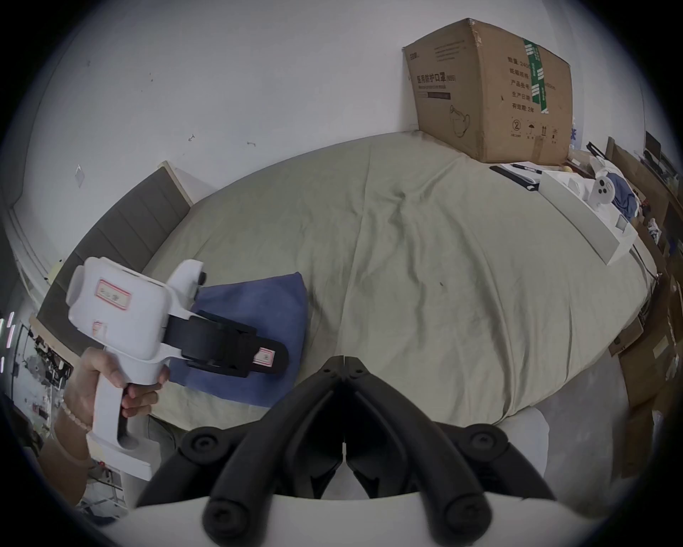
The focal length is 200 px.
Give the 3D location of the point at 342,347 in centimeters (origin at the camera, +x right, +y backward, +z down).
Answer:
(0.2, -23.4, 8.8)

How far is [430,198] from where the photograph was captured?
0.39 metres

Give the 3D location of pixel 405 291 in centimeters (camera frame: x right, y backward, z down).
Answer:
(8.6, -26.2, 2.4)

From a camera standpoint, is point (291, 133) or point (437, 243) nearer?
point (437, 243)

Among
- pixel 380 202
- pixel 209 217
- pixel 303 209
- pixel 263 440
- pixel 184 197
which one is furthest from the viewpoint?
pixel 184 197

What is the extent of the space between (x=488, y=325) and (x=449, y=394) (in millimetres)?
95

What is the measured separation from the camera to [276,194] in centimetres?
61.3

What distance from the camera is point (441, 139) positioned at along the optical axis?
2.265 feet

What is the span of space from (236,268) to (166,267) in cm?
42.8

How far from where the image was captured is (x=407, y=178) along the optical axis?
468 mm

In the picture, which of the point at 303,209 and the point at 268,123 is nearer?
the point at 303,209

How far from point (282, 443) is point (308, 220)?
43.5cm

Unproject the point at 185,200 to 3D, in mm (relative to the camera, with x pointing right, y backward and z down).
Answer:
(-1017, -1015, -480)

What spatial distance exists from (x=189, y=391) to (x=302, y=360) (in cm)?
21.3

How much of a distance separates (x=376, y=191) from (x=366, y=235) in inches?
6.67

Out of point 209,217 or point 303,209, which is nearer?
point 303,209

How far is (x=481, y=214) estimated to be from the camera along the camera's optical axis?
0.32 metres

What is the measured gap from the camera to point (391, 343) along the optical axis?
22.2 cm

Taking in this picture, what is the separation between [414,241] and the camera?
31.6 cm

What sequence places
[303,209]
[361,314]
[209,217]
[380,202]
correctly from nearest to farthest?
[361,314] < [380,202] < [303,209] < [209,217]

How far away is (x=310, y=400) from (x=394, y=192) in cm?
45.5

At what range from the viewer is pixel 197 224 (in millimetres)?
715

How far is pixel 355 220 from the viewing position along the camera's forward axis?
39.4 cm
